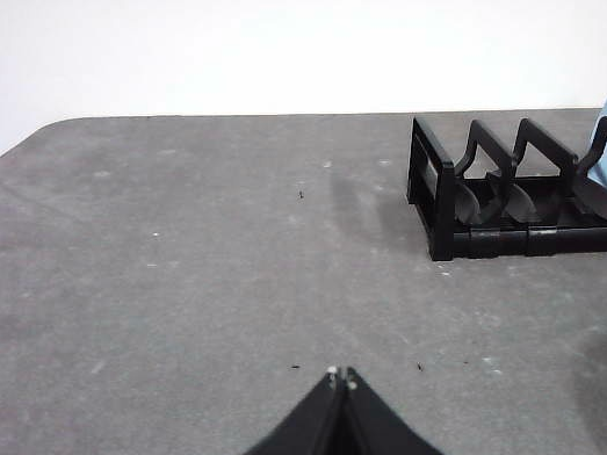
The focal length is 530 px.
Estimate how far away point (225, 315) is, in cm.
34.8
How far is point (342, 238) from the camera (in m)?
0.44
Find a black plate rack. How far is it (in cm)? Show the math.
Pixel: (501, 214)
Endpoints: (555, 139), (556, 251)
Size in the image = √((556 − 555)² + (251 − 139)²) = 112 px
Physical size ≈ 9.1 cm
Depth = focal length × physical size ÷ size in the image = 530 × 9.1 ÷ 112 = 43.1 cm
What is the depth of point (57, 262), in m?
0.40
